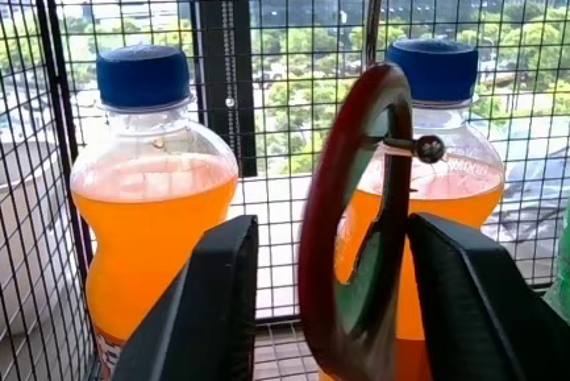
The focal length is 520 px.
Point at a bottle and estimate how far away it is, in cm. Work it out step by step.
Pixel: (144, 161)
Edge pixels: (81, 215), (234, 192)
Apparent span = sqrt((234 - 81)^2 + (215 - 192)^2) = 155 px
Physical span ≈ 5.6 cm
Distance = focal length * physical span / apparent span = 520 * 5.6 / 155 = 18.8 cm
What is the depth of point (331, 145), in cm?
7.7
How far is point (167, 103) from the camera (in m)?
0.179
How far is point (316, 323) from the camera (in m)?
0.082
